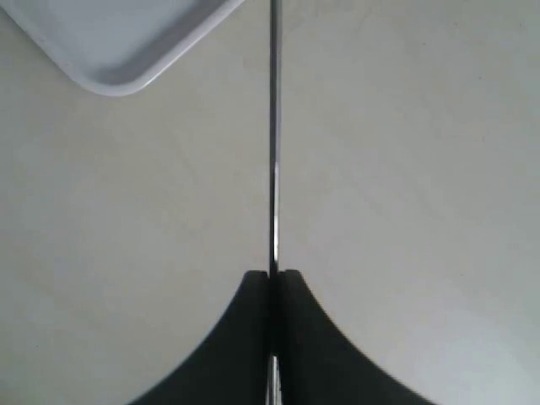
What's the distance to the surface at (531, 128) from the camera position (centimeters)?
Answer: Approximately 31.3 cm.
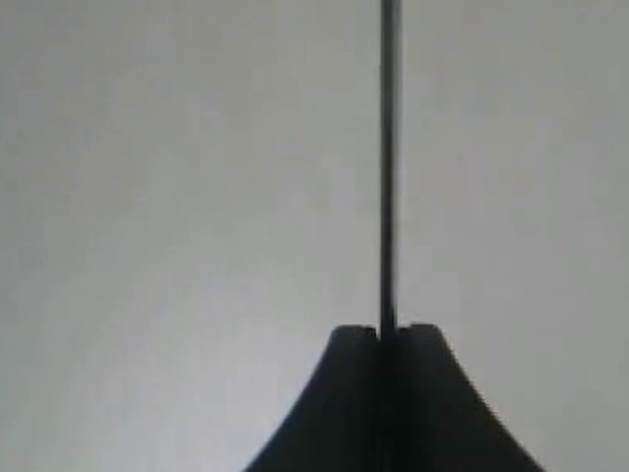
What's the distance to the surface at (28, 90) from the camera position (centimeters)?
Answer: Approximately 18.2 cm.
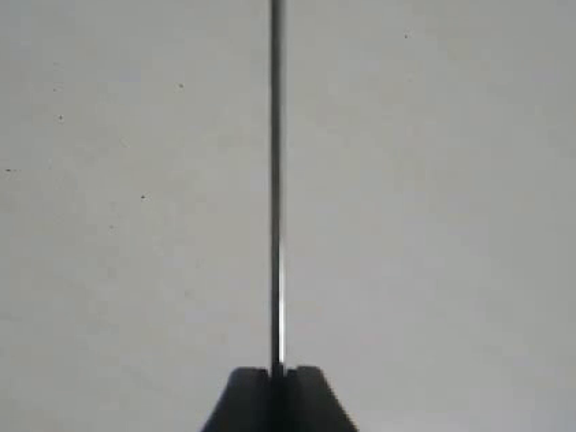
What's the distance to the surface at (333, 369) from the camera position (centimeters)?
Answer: Approximately 29.8 cm.
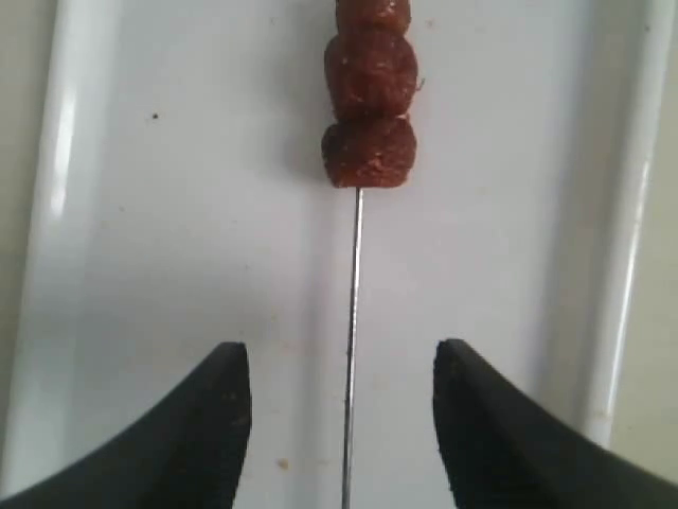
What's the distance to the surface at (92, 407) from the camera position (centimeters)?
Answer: Approximately 18.6 cm.
